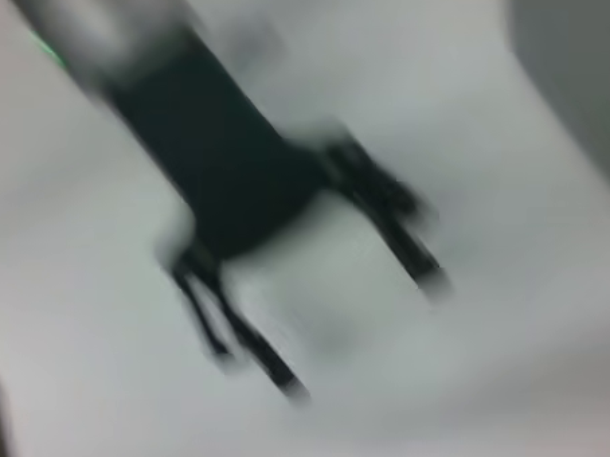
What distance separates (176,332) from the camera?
39.5cm

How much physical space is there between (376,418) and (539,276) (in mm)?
95

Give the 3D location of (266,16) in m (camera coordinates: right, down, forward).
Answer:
(-0.023, -0.127, 0.494)

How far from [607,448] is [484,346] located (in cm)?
6.2

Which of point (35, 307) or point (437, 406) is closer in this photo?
point (437, 406)

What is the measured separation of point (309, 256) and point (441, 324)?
0.074 meters

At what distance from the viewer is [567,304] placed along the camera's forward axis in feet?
1.159

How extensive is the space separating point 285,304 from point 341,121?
10.9cm

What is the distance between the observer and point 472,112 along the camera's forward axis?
418 mm

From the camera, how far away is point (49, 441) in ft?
1.255

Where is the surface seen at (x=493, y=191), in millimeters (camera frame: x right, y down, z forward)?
(89, -17, 391)

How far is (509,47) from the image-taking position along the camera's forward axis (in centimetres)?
42.9

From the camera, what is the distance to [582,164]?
1.270 ft

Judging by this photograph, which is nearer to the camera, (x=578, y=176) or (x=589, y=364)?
(x=589, y=364)

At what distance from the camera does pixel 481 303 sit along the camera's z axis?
363 millimetres

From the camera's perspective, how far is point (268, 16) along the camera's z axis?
493mm

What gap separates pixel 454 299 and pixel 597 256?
0.063 metres

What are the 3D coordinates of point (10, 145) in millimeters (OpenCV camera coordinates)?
(-180, -50, 493)

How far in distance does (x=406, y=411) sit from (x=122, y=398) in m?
0.135

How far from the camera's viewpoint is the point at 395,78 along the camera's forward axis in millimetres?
443

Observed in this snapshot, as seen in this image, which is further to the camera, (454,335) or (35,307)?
(35,307)
